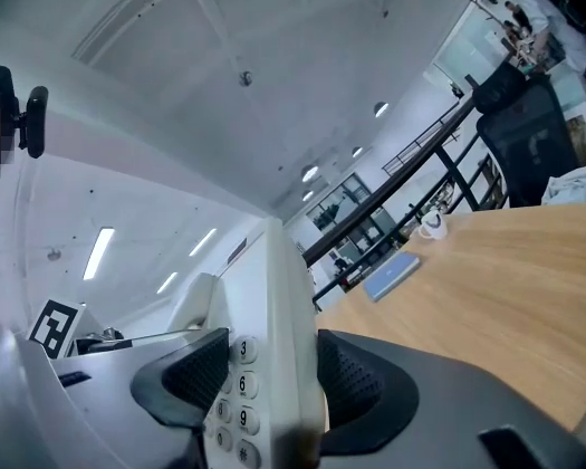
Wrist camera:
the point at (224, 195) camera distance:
212.5 cm
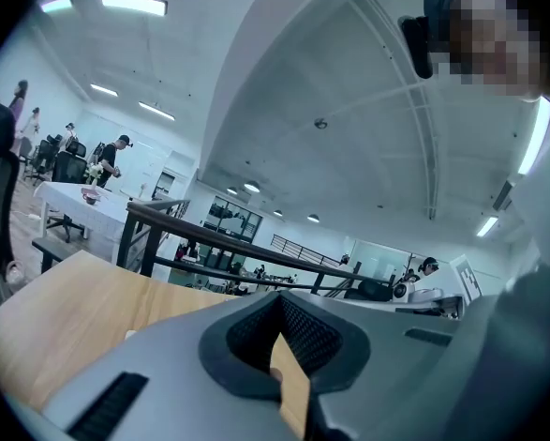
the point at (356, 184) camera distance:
369.3 cm
